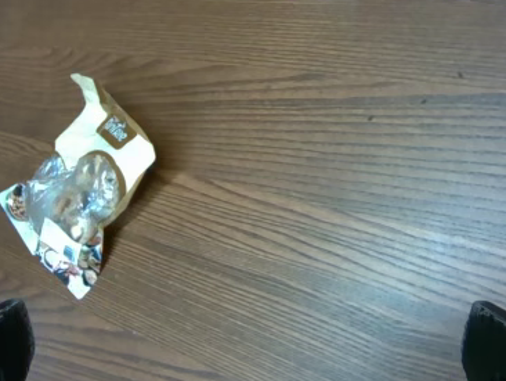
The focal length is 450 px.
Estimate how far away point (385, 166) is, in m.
0.378
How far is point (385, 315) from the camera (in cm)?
34.9
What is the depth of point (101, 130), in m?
0.452
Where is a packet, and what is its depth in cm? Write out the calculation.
Pixel: (60, 205)
Edges: (36, 255), (124, 112)
Span in the image = sqrt((124 - 36)^2 + (255 - 112)^2) = 168 px
True span: about 17.6 cm
Distance from the camera = focal length * true span / span in the image = 450 * 17.6 / 168 = 47.1 cm
